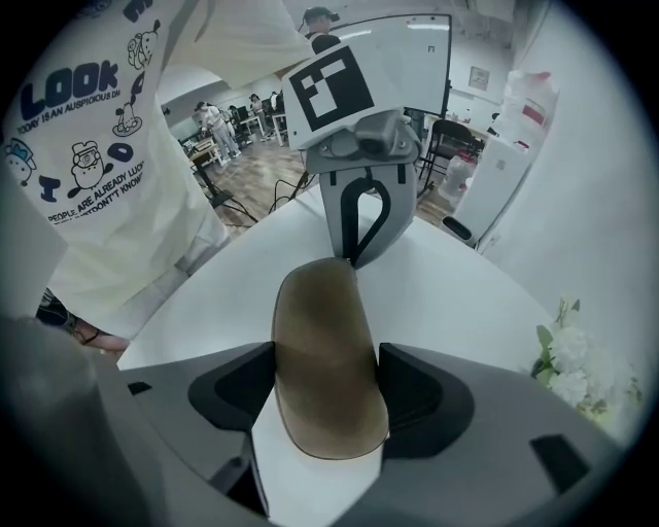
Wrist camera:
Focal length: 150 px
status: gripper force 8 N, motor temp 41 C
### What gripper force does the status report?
The gripper force is 8 N.

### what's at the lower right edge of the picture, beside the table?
White flowers with green leaves.

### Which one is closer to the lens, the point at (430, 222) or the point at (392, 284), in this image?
the point at (392, 284)

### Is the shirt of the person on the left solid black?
No, it's a pale shirt with dark printed text and cartoons.

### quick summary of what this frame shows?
A gripper holds a brown, rounded elongated object over a white table, with another gripper carrying a square marker opposite and people in a workroom behind.

